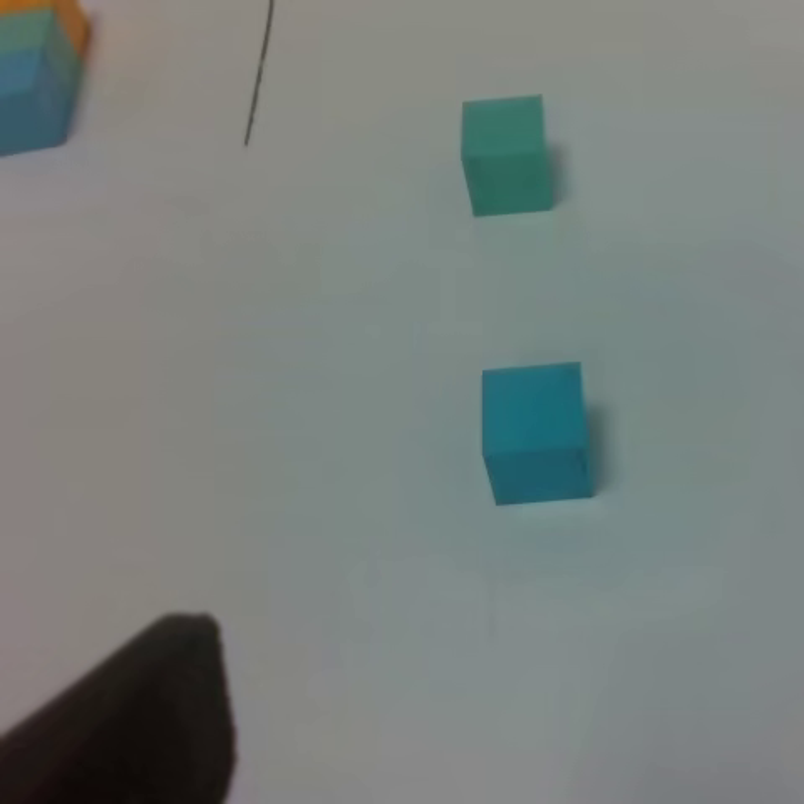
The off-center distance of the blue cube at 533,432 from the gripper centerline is 3mm to the left.
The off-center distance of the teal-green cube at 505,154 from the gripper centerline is 16mm to the left.
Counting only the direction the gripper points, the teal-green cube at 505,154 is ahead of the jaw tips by 393mm.
